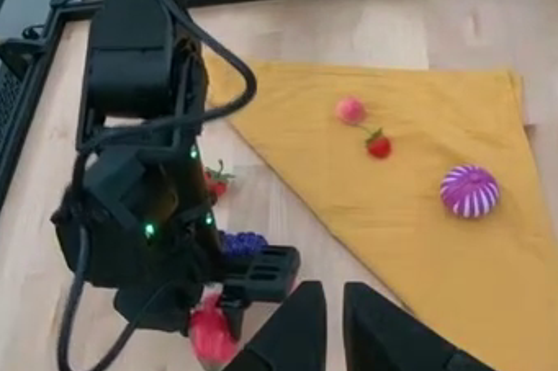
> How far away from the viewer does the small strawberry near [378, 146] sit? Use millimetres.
589 mm
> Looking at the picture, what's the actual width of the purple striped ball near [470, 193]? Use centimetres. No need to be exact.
5 cm
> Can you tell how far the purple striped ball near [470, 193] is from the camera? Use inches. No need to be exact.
20 in
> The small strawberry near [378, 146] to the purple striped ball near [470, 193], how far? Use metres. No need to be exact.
0.12 m
